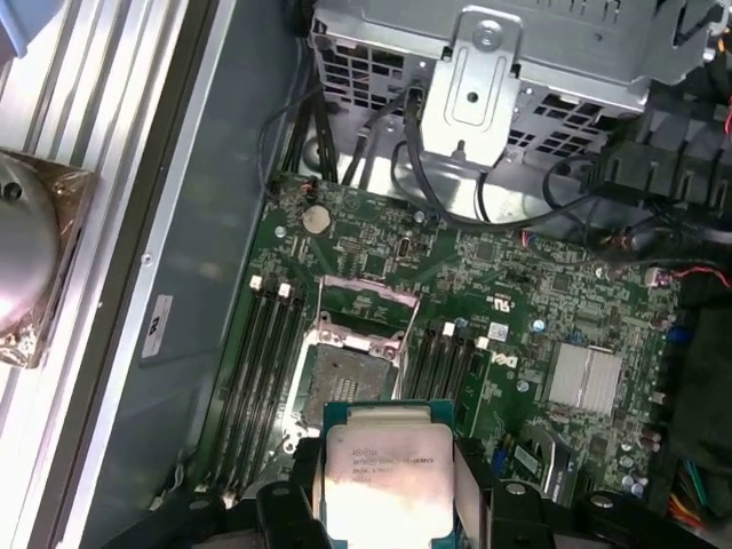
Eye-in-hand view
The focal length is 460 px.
> Do you have the green motherboard in sight?
yes
> What is the true 3D distance from point (426,60) to point (651,170)?
approximately 142 mm
> Check the photo: how much farther is point (289,49) than point (130,499)?
approximately 61 mm
